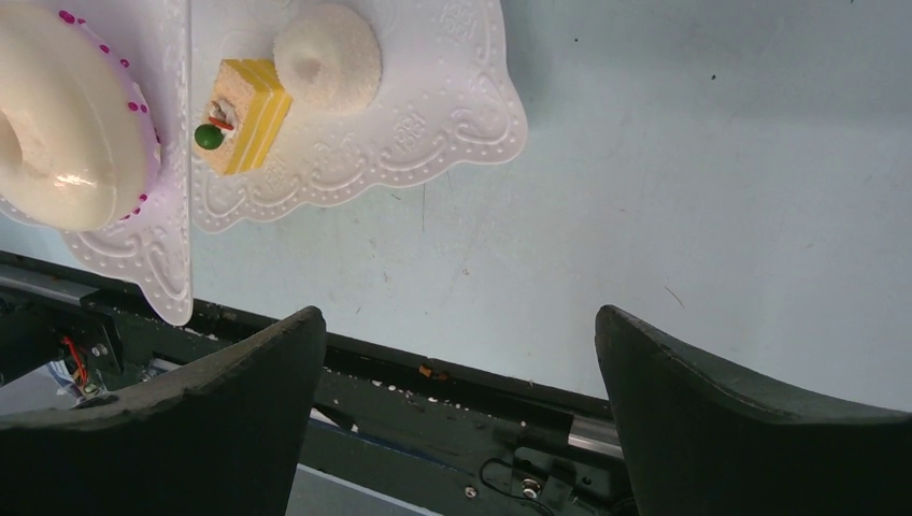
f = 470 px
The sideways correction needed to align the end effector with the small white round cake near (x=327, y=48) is 6.6 cm to the left.
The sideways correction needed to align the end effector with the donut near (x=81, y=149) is 10.6 cm to the left.
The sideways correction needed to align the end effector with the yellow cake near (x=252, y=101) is 11.3 cm to the left.
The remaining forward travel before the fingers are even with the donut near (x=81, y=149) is 2.5 cm.
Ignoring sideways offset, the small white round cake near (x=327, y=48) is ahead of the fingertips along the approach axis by 14.9 cm.
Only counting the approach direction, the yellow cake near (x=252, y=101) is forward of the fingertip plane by 14.6 cm.
